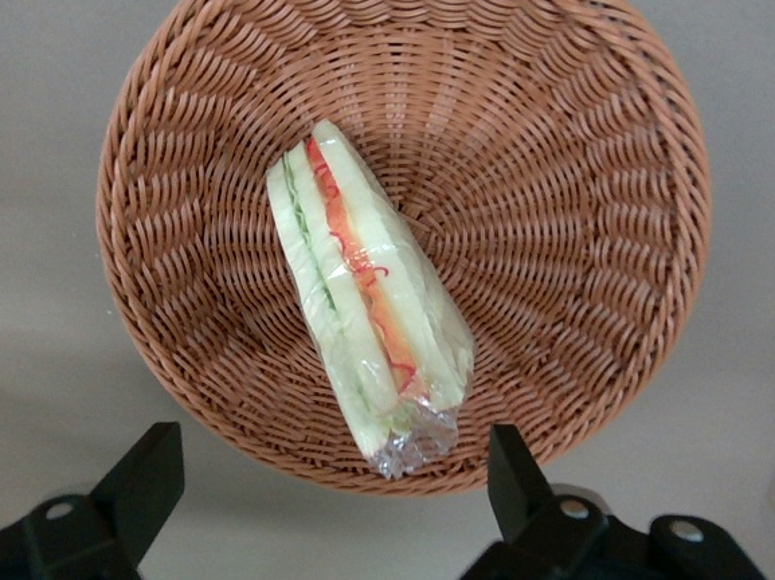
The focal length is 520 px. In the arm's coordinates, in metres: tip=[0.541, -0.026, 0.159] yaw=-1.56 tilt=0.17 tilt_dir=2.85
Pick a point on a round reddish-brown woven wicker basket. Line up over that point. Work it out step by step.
Round reddish-brown woven wicker basket: pixel (516, 106)
Spot straight below the gripper: (351, 364)
Offset right in the picture ≈ 0.077 m
Offset up in the picture ≈ 0.092 m
Picture right, in the arm's axes = (cos(yaw), sin(yaw)) = (cos(-1.56), sin(-1.56)) = (0.011, -1.000)
Picture up, in the arm's axes = (-sin(yaw), cos(yaw)) = (1.000, 0.011)
Move = offset right × picture right + offset up × picture up = 0.077 × (0.011, -1.000) + 0.092 × (1.000, 0.011) = (0.093, -0.076) m
Goal = tip + move = (0.541, -0.026) + (0.093, -0.076) = (0.634, -0.102) m
Distance to move = √(0.093² + (-0.076)²) = 0.120 m
Lined up before the move (within 0.02 m)? 0.120 ≥ 0.02, so no
